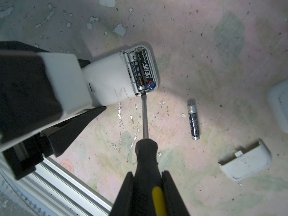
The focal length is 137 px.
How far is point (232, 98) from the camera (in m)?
0.162
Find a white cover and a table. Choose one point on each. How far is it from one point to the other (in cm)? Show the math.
White cover: pixel (246, 162), depth: about 16.4 cm
Table: pixel (222, 35), depth: about 15.2 cm
Gap in the image plane: about 14.0 cm
Depth gap = 16.4 - 15.2 = 1.2 cm
Straight-line distance = sqrt(gap in the image plane^2 + depth gap^2) = sqrt(14.0^2 + 1.2^2) = 14.1 cm
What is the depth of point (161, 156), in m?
0.194
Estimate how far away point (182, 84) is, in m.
0.170
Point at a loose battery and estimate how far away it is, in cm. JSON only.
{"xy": [193, 119], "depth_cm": 16.6}
